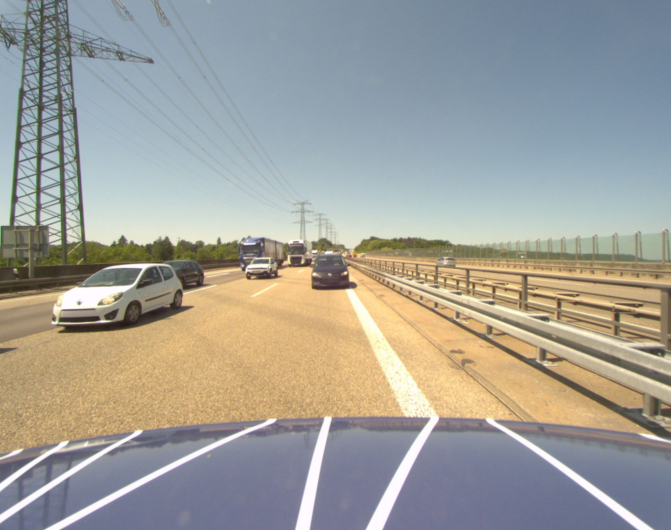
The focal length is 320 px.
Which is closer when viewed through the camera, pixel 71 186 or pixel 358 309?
pixel 358 309

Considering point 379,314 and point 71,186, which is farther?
point 71,186

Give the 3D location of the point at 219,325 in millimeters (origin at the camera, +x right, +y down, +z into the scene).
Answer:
(-2896, 1505, 7796)

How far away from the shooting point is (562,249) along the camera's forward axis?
3359cm

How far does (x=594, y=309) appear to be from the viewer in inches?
244

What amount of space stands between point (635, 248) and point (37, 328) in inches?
1425

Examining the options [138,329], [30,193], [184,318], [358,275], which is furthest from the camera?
[30,193]

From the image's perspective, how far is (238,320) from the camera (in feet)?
27.5

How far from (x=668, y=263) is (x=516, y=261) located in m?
18.5

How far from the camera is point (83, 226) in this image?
4878 cm

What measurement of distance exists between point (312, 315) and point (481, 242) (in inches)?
1921

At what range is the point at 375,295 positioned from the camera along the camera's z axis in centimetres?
1212

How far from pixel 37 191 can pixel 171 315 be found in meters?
50.2

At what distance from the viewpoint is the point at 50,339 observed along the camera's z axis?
22.6ft

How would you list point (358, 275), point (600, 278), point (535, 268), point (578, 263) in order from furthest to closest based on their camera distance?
point (535, 268), point (578, 263), point (600, 278), point (358, 275)

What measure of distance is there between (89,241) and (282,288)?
162ft

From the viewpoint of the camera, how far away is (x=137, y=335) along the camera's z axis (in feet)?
23.2

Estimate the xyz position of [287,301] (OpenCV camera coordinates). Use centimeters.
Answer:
(-180, 135, 1175)

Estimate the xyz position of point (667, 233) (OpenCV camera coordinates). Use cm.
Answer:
(2380, -225, 2323)

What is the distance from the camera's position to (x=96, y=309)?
683 cm

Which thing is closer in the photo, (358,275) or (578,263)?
(358,275)

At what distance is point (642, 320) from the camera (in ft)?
16.0

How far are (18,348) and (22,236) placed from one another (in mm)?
15471
